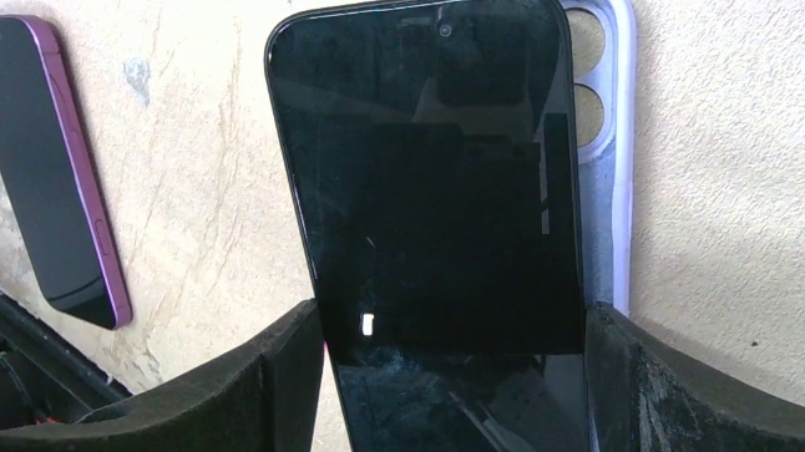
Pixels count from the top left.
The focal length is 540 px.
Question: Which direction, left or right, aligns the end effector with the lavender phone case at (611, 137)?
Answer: Right.

